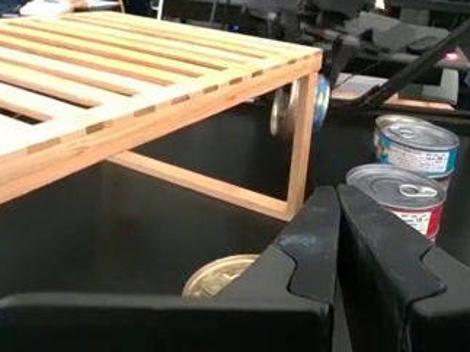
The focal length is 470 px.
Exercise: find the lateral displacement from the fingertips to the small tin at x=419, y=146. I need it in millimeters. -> Right 120 millimeters
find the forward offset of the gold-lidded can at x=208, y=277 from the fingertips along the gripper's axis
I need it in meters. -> Approximately 0.150 meters
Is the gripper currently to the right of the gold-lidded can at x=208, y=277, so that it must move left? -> Yes
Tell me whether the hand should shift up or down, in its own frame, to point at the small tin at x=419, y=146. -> Down
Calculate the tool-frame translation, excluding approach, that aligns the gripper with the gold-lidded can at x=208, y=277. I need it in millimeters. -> Left 62 millimeters; down 134 millimeters
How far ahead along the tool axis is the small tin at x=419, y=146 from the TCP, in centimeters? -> Approximately 34.6 centimeters
